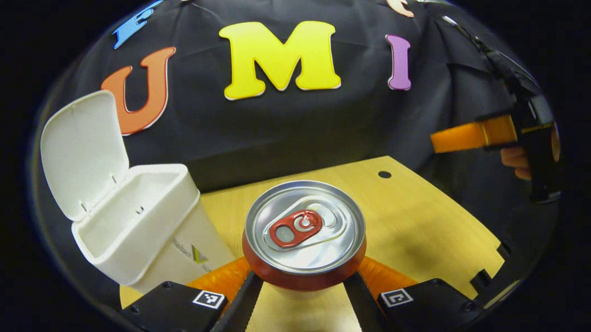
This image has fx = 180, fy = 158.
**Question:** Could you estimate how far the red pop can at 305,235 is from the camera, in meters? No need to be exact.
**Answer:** 0.08m.

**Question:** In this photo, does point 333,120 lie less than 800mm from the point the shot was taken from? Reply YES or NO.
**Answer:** YES.

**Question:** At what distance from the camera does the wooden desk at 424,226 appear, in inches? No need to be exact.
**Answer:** 15in.

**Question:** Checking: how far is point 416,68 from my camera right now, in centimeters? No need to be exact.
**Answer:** 45cm.

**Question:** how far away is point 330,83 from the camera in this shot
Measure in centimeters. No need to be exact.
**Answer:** 47cm.

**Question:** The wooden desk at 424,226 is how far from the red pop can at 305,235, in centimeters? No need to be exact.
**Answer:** 48cm.

